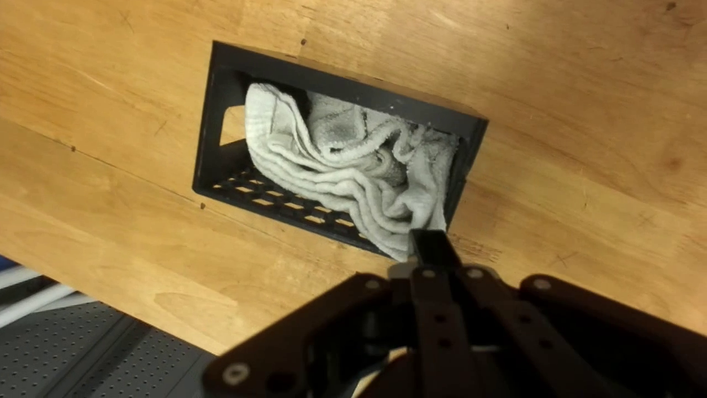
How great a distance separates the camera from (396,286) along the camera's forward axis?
129mm

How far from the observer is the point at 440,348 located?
0.284 feet

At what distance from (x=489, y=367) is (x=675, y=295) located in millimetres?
318

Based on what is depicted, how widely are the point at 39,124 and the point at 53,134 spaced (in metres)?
0.016

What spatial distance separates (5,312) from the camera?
80.4cm

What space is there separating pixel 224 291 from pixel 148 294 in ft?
0.274

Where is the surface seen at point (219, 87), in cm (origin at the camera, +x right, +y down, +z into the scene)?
(-6.8, -5.7, 20.3)

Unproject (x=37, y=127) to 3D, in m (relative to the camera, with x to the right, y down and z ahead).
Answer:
(-0.295, -0.068, 0.377)

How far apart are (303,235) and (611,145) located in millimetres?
251

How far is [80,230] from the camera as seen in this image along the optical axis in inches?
15.75

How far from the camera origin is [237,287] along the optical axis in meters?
0.386

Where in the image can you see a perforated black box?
(364, 94)

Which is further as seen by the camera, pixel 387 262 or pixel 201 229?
pixel 201 229

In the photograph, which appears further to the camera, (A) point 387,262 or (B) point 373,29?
(A) point 387,262

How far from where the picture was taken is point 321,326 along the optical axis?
10.0 centimetres

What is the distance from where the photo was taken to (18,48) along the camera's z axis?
35.7cm

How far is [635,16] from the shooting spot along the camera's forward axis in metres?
0.271

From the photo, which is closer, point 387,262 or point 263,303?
point 387,262
